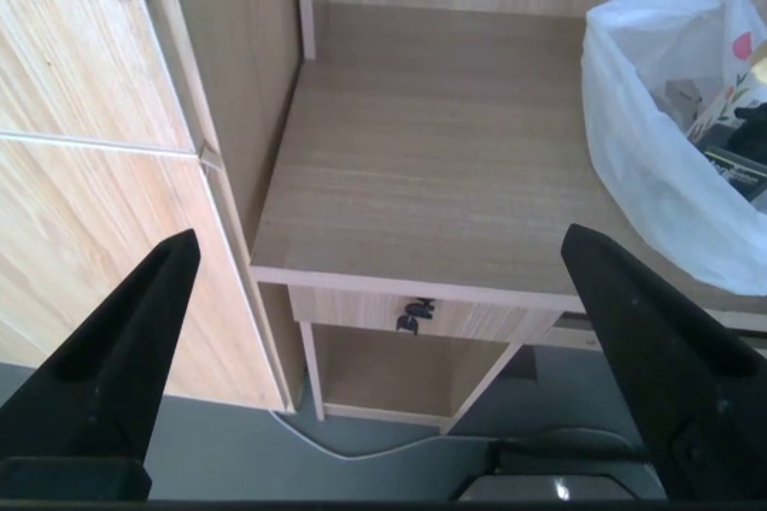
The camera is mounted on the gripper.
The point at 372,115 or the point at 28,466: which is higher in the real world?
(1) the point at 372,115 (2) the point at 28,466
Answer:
2
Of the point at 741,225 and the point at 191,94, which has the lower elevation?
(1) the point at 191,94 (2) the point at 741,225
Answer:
2
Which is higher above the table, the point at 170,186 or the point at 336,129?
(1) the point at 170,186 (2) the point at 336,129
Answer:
1
